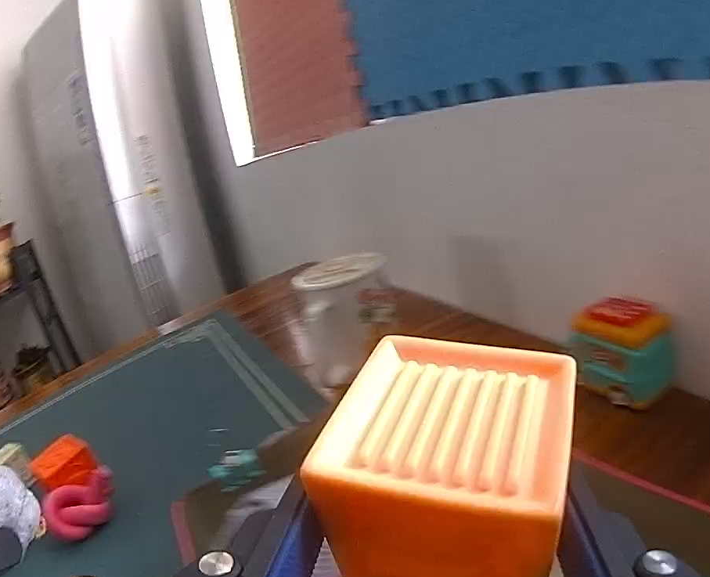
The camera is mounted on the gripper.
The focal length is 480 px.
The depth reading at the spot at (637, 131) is 27.2 centimetres.
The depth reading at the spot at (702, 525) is 13.9 centimetres.
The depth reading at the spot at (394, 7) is 51.9 centimetres.
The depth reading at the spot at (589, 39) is 31.2 centimetres.
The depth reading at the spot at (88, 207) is 133.6 centimetres.
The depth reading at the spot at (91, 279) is 146.3 centimetres.
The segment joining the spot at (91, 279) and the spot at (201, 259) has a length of 40.4 centimetres.
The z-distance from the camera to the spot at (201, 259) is 153.1 centimetres.
